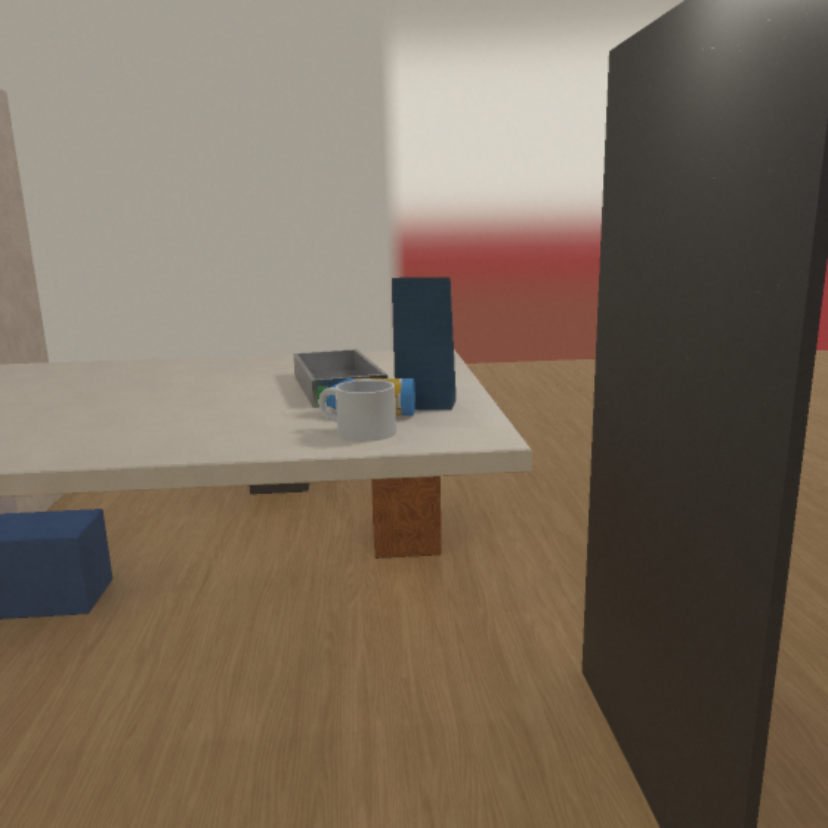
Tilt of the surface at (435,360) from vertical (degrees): 0
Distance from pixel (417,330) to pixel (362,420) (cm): 18.9
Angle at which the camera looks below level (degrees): 15
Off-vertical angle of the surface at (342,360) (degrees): 0
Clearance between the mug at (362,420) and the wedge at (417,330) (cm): 8.6
